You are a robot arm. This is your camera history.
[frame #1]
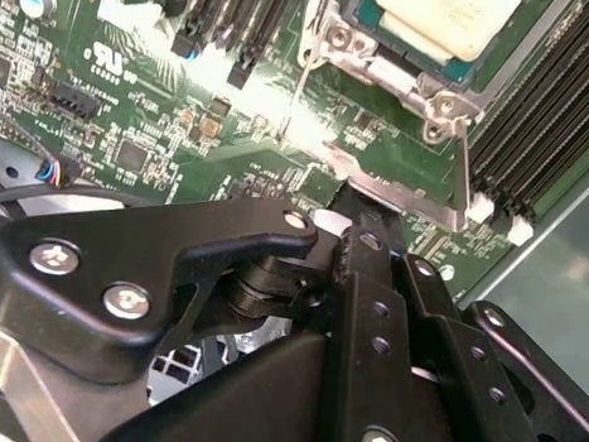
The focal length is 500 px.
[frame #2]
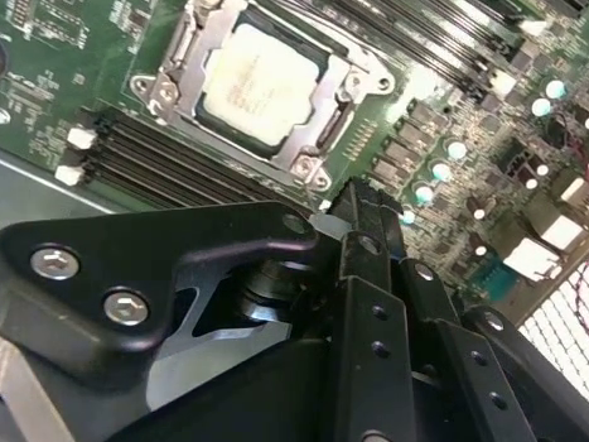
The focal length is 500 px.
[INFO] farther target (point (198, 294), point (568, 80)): point (568, 80)
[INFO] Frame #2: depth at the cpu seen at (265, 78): 21.9 cm
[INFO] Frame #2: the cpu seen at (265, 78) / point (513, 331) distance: 15.1 cm
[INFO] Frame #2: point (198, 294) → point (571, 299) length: 19.0 cm
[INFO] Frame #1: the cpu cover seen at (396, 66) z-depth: 17.8 cm
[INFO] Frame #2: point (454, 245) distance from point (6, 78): 23.0 cm
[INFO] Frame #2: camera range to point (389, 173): 23.8 cm
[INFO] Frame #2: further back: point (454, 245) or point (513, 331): point (454, 245)
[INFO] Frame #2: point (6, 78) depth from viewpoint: 23.5 cm
